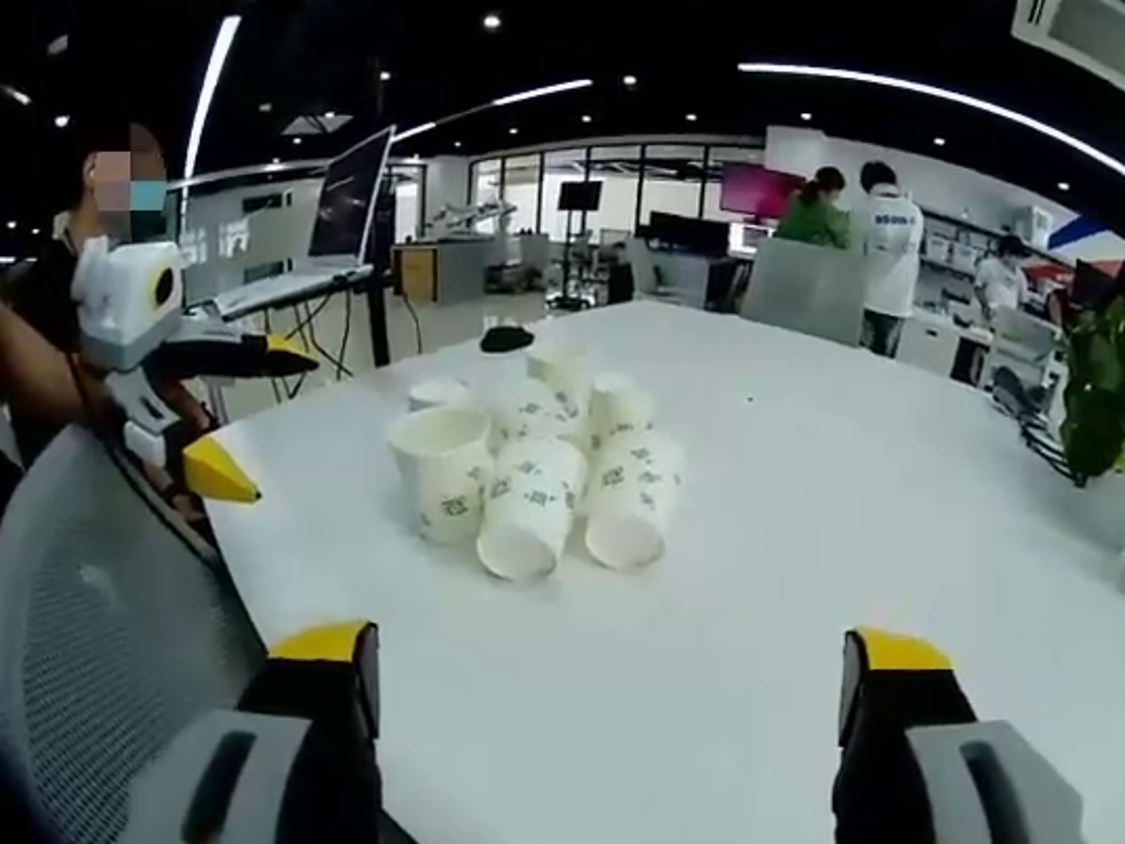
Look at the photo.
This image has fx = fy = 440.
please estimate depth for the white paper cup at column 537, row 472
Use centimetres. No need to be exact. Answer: 29
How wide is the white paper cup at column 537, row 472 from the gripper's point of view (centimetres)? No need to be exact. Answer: 6
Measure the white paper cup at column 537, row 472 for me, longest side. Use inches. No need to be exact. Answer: 4
